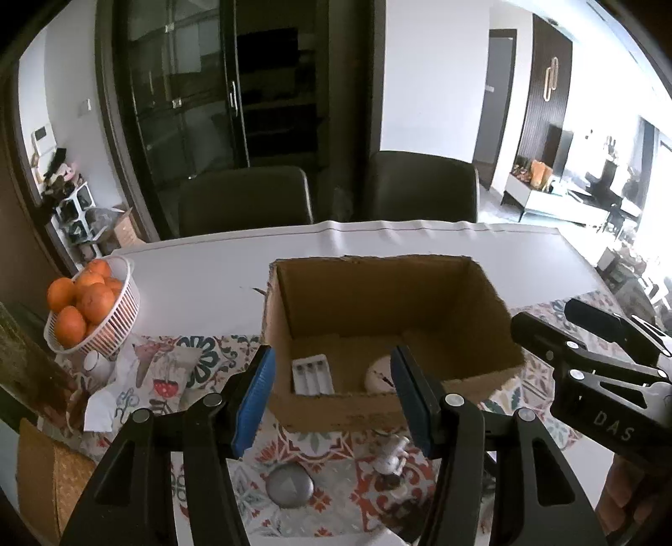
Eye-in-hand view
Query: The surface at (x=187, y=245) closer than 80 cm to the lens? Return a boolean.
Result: true
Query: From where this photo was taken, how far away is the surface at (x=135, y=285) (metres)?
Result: It's roughly 0.429 m from the lens.
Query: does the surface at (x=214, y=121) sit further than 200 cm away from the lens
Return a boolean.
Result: false
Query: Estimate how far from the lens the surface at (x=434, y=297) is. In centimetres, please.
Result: Maybe 31.7 cm.
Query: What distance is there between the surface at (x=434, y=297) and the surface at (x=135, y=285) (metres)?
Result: They're about 0.561 m apart.
